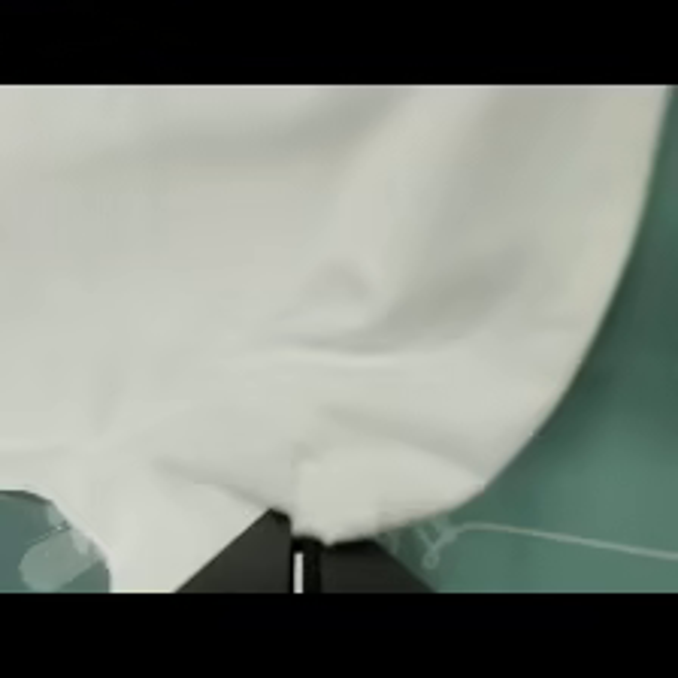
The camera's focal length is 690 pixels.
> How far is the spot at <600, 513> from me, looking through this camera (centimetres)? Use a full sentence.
Relative to the camera, the spot at <600, 513> sits at a depth of 16.4 cm.
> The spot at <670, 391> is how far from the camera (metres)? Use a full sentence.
The z-distance from the camera to the spot at <670, 391> is 0.145 m.
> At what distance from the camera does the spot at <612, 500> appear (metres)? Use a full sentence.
In camera coordinates, the spot at <612, 500> has a depth of 0.161 m.
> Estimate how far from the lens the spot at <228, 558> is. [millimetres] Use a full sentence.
The estimated depth of the spot at <228, 558> from the camera is 147 mm.
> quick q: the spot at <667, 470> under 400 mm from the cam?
Yes
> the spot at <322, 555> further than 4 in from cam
Yes
